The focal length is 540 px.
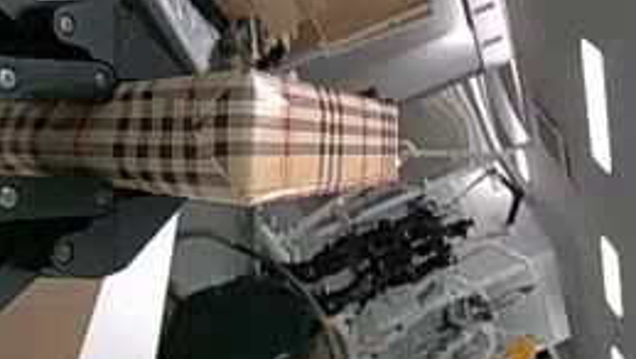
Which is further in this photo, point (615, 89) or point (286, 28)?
point (615, 89)

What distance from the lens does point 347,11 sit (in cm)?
371.7

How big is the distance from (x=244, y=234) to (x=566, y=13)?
9.243 feet

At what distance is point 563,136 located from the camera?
4.995 metres

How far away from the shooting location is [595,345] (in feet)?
24.678

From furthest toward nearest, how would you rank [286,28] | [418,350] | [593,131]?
[418,350], [593,131], [286,28]

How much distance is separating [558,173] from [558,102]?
1248 mm

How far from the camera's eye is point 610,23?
3127mm

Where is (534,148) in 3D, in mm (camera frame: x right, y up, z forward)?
(2657, 373, 6247)

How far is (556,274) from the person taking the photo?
731.5 centimetres

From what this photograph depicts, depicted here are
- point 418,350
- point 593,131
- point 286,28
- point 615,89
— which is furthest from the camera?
point 418,350

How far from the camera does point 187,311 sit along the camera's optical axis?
1.493 meters

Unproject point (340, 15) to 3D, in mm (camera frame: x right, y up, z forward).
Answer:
(160, 1165, 3738)

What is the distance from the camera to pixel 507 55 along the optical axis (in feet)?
15.116

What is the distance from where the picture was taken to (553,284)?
24.152ft

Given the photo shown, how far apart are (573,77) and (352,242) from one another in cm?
244.5

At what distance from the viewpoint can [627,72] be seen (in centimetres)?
316.2

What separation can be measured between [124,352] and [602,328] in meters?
7.431

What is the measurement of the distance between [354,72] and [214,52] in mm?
4675

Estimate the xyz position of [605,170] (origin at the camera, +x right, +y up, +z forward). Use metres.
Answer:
(2.460, 0.064, 4.261)

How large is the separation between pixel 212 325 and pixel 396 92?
4.780 meters

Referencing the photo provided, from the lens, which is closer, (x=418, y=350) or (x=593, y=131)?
(x=593, y=131)

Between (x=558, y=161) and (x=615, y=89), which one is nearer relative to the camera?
(x=615, y=89)
